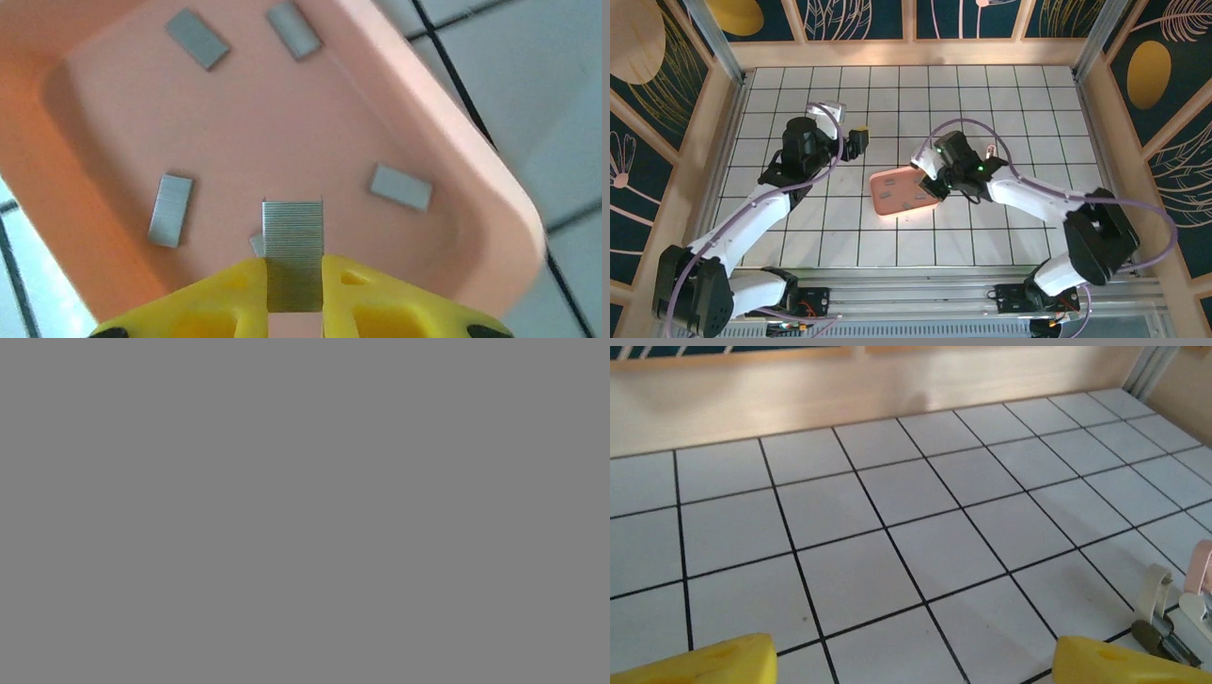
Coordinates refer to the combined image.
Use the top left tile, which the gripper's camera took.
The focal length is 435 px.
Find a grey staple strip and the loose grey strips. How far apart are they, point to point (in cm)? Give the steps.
Grey staple strip: pixel (293, 244), depth ≈ 9.1 cm
Loose grey strips: pixel (197, 38), depth ≈ 18.6 cm
Gap in the image plane ≈ 7.3 cm
Depth gap = 18.6 - 9.1 = 9.5 cm
Distance = √(gap in the image plane² + depth gap²) = √(7.3² + 9.5²) = 12.0 cm
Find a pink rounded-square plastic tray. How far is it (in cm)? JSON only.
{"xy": [449, 128], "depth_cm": 15.6}
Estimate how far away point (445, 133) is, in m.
0.16
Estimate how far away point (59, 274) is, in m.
0.17
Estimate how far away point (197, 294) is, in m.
0.07
